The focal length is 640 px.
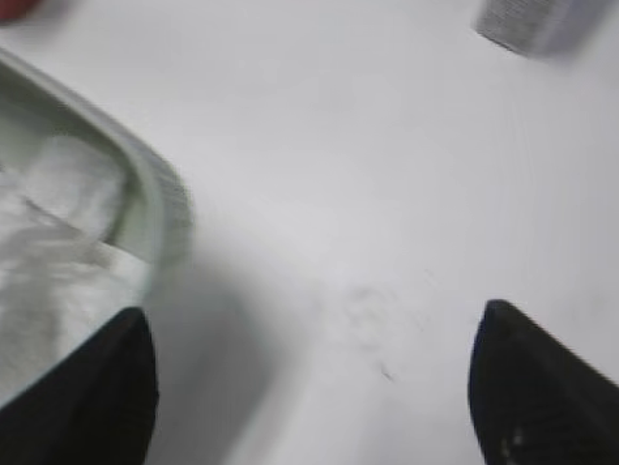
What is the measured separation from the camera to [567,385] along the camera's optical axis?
89 mm

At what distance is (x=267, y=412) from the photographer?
29.9 centimetres

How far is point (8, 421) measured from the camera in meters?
0.08

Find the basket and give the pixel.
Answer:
(157, 196)

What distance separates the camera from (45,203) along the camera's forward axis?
332mm

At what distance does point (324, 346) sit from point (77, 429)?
22.3 cm

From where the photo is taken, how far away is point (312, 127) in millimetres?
337

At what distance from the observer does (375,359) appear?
0.987 ft

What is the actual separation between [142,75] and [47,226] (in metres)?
0.10

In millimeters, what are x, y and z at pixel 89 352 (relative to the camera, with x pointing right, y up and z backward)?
(-34, -18, -100)

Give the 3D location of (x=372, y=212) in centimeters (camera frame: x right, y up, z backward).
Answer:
(3.2, 1.0, -32.0)

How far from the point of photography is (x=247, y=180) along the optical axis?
0.33 metres

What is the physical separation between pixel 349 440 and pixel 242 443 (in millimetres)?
49

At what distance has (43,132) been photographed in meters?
0.34
